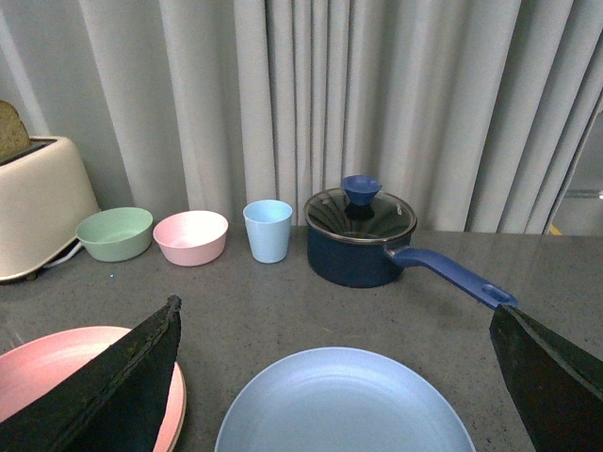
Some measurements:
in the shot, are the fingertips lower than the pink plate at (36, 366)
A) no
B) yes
A
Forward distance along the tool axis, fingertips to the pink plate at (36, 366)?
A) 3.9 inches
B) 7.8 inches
B
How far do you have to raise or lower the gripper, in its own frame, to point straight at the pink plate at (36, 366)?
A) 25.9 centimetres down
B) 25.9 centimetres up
A
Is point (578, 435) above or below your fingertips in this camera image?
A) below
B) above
A
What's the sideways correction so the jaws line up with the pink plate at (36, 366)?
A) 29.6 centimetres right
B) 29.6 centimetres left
B
